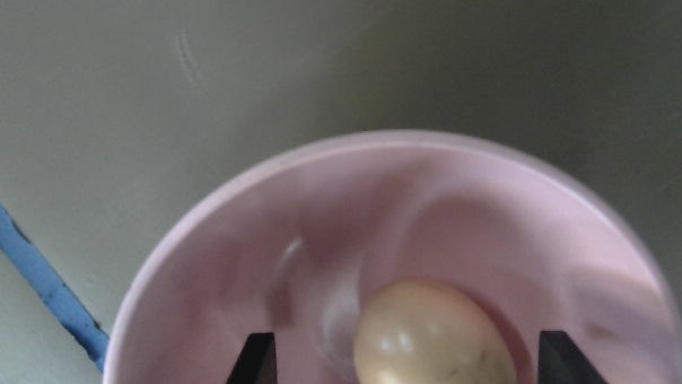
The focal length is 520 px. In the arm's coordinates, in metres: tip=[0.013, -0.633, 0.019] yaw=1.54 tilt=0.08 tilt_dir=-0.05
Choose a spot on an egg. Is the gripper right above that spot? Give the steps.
Egg: at (433, 359)
Where the gripper would land: (404, 352)
Gap right in the image ≈ 0.006 m
Gap up in the image ≈ 0.011 m
Image right, in the arm's axes = (cos(yaw), sin(yaw)) = (cos(1.54), sin(1.54)) = (0.031, 1.000)
Image up, in the arm's axes = (-sin(yaw), cos(yaw)) = (-1.000, 0.031)
Move = gap right × image right + gap up × image up = 0.006 × (0.031, 1.000) + 0.011 × (-1.000, 0.031) = (-0.011, 0.006) m
Target = tip + move = (0.013, -0.633) + (-0.011, 0.006) = (0.002, -0.627) m
Distance to move = √((-0.011)² + 0.006²) = 0.013 m
Lined up (within 0.02 m)? 0.013 < 0.02, so yes
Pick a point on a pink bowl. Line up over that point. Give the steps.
Pink bowl: at (285, 252)
Where the gripper would land: (404, 352)
Gap right in the image ≈ -0.038 m
Gap up in the image ≈ 0.026 m
Image right, in the arm's axes = (cos(yaw), sin(yaw)) = (cos(1.54), sin(1.54)) = (0.031, 1.000)
Image up, in the arm's axes = (-sin(yaw), cos(yaw)) = (-1.000, 0.031)
Move = gap right × image right + gap up × image up = -0.038 × (0.031, 1.000) + 0.026 × (-1.000, 0.031) = (-0.027, -0.037) m
Target = tip + move = (0.013, -0.633) + (-0.027, -0.037) = (-0.014, -0.670) m
Distance to move = √((-0.027)² + (-0.037)²) = 0.046 m
Lined up already (within 0.02 m)? 0.046 ≥ 0.02, so no
